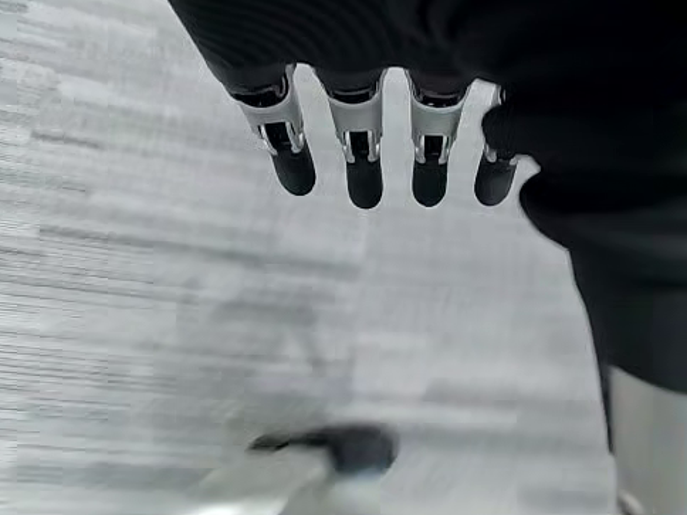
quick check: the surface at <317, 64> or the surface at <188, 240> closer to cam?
surface at <317, 64>
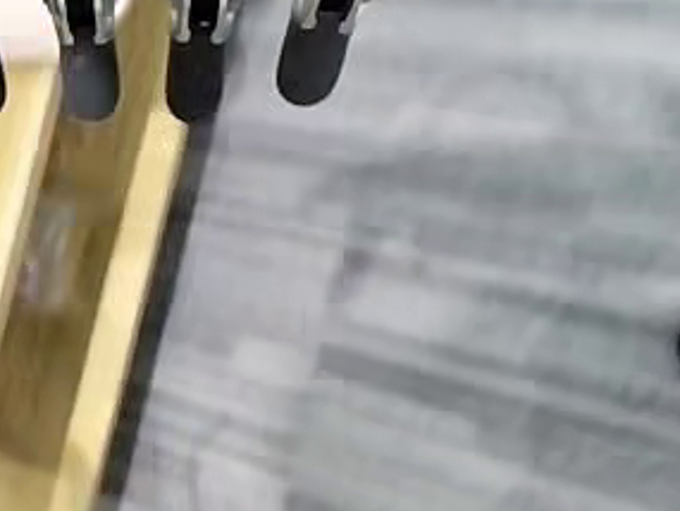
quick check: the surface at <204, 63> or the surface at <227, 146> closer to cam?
surface at <204, 63>
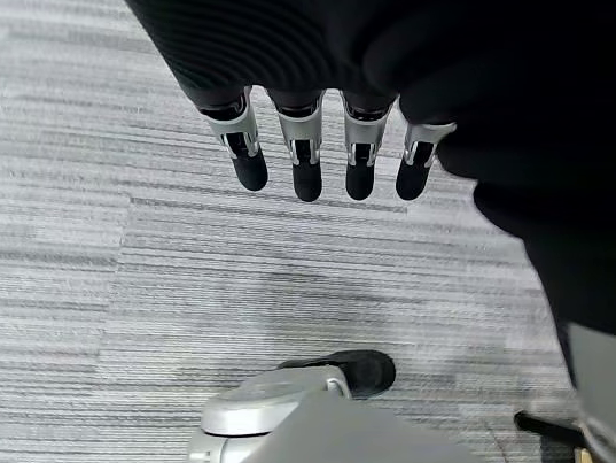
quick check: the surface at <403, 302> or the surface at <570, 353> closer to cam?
surface at <570, 353>
